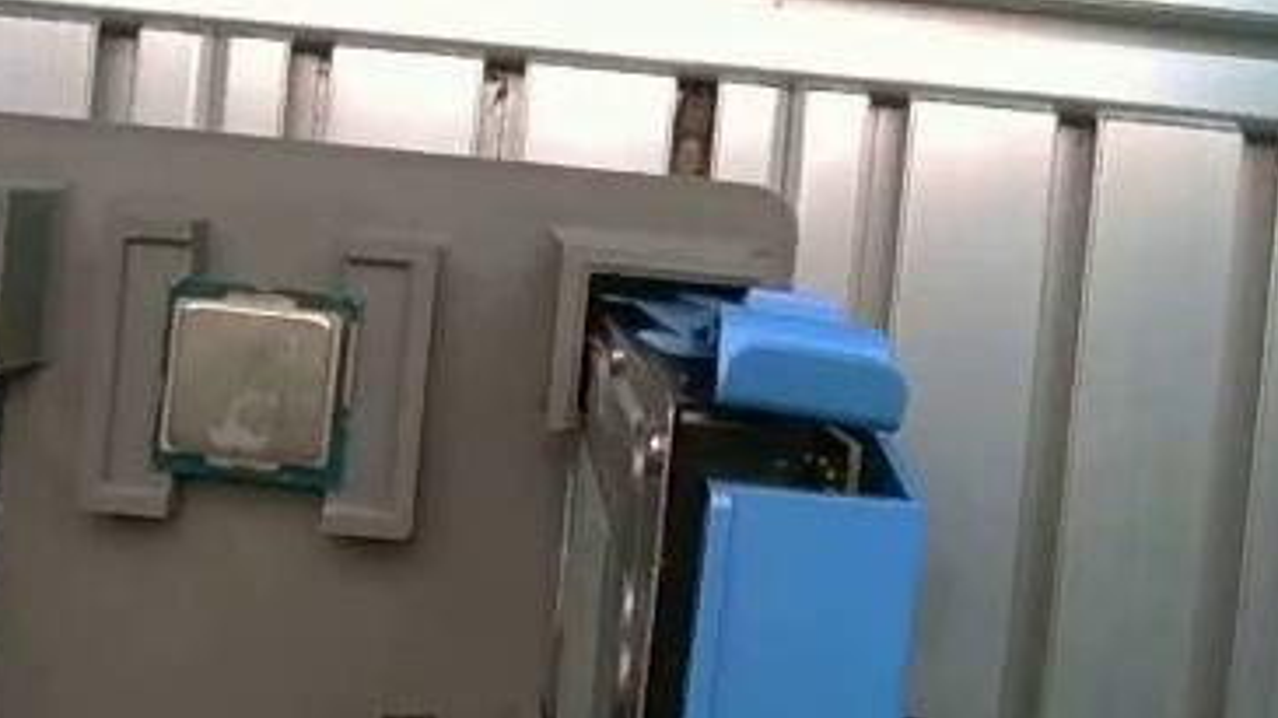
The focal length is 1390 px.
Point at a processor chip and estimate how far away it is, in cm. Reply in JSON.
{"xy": [253, 408], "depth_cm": 26.7}
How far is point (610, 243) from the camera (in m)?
0.267
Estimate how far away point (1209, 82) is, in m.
0.291
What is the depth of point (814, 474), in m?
0.133
